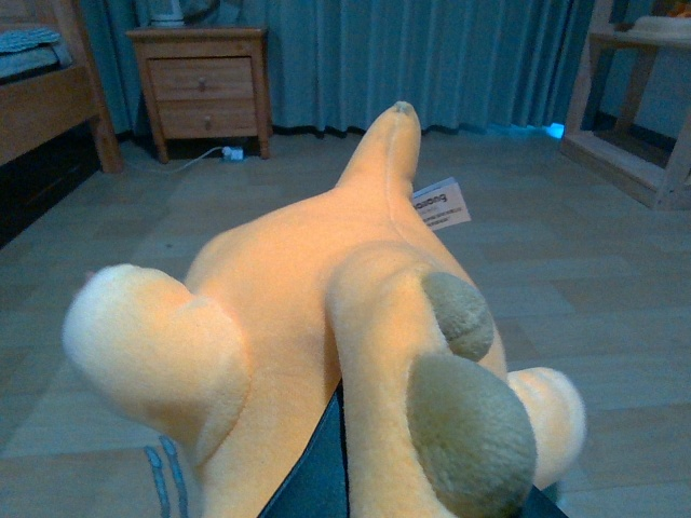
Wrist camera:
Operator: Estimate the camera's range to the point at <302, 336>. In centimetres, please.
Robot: 11.6
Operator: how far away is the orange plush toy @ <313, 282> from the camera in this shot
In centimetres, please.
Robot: 12.1
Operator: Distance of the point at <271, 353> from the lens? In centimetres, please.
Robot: 11.9
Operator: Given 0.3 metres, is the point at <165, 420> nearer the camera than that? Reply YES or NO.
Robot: YES
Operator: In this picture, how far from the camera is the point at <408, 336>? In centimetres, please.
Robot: 7.0
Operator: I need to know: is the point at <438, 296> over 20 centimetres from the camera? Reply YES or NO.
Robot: NO
